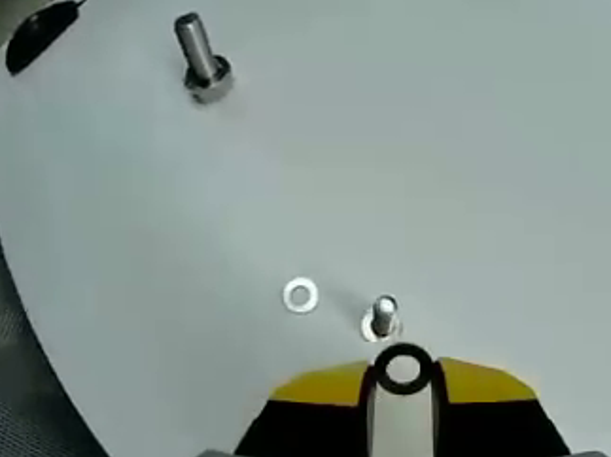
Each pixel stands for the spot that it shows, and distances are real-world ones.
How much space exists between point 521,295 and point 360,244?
96mm

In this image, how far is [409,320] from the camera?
0.666 feet

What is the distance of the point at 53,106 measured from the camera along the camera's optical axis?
318mm

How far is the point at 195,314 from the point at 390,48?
236 millimetres

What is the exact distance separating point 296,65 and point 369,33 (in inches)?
2.66

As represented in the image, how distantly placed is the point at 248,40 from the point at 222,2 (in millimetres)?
76

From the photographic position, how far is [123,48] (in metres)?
0.333

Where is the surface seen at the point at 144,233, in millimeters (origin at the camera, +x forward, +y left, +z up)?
(247, 106, -5)

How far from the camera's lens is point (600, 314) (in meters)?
0.183

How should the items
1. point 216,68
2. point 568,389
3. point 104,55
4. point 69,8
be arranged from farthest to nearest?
point 69,8, point 104,55, point 216,68, point 568,389

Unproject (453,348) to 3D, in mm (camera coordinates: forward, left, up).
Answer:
(193, -74, -65)

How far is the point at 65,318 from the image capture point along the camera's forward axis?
232 millimetres

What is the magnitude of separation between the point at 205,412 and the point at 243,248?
9.8cm

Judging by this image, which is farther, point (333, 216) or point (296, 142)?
point (296, 142)

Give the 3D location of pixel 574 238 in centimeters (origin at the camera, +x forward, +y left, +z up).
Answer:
(20.4, -16.1, -1.0)

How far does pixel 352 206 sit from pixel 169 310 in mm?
126

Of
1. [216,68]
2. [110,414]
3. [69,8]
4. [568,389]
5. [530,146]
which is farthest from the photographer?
[69,8]

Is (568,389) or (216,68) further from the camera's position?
(216,68)

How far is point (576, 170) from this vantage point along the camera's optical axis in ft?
0.722

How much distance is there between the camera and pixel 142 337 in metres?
0.220

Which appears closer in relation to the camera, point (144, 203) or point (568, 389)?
point (568, 389)

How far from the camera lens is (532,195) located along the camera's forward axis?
21.9 centimetres

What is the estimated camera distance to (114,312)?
22.9 cm
